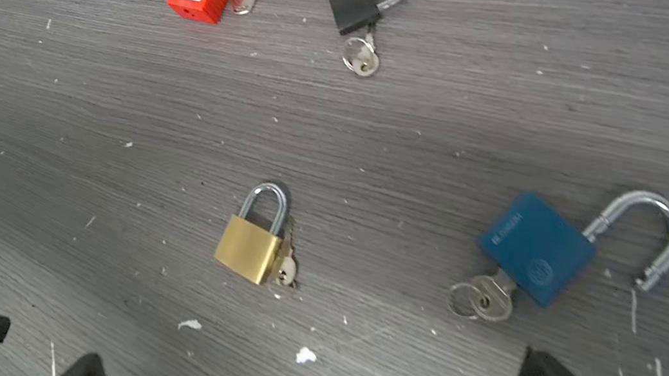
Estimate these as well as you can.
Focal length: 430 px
The arm nudges the black padlock seen at [358, 9] directly toward the big gold padlock seen at [247, 248]. In which image direction does the black padlock seen at [358, 9] move, left or right?
=> Left.
If this photo were flipped left-to-right, would the big gold padlock seen at [247, 248] be to the left or right of the black padlock seen at [358, 9]?
=> Right.
If this photo were cut into a left photo and a right photo, which one, right or left, would the blue padlock seen at [539, 250] mostly be missing from?
=> Left.
Suppose the photo fades out column by column, beginning on the left. Is the blue padlock seen at [539, 250] gone before the middle of the picture?
=> No.
